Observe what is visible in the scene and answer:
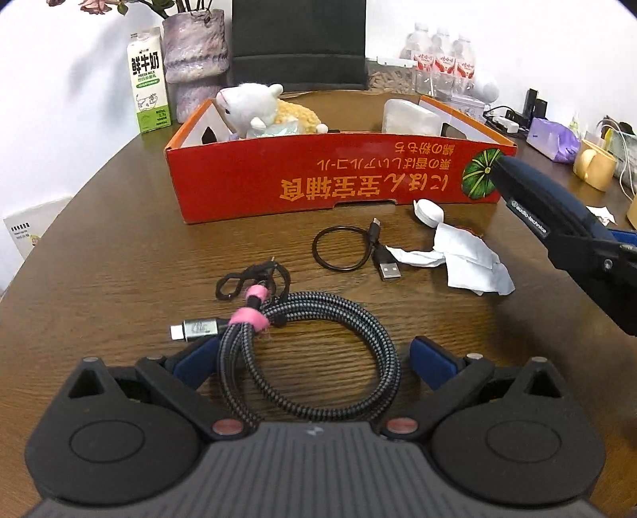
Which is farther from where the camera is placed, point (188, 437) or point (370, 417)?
point (370, 417)

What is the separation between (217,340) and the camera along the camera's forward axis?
13.7 centimetres

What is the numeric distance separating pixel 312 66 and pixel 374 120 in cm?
19.5

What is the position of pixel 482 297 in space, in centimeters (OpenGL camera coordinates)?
(11.6, -2.1, -18.4)

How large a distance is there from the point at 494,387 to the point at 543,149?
2.163ft

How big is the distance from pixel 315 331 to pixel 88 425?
13.0 cm

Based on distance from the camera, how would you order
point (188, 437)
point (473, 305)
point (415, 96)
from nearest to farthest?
point (188, 437) → point (473, 305) → point (415, 96)

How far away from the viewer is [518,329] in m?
0.163

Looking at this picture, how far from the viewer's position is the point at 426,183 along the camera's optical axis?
0.833ft

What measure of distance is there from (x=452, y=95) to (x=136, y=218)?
2.090ft

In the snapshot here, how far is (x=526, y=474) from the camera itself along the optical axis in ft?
0.115

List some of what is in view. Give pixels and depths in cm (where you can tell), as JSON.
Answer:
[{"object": "box", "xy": [318, 175], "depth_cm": 23.2}, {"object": "milk carton", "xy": [147, 80], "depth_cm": 44.8}, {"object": "short black USB cable", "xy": [350, 250]}, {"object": "coiled grey braided cable", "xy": [314, 346]}, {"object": "plush sheep", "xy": [254, 107], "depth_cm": 25.2}]

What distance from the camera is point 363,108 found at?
406 millimetres

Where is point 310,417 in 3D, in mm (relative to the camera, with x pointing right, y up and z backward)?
(-3, -64, -115)

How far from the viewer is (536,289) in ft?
0.620

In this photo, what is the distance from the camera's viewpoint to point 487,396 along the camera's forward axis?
0.081m

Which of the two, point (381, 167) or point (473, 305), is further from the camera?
point (381, 167)

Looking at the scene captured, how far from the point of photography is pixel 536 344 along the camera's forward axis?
15.3cm
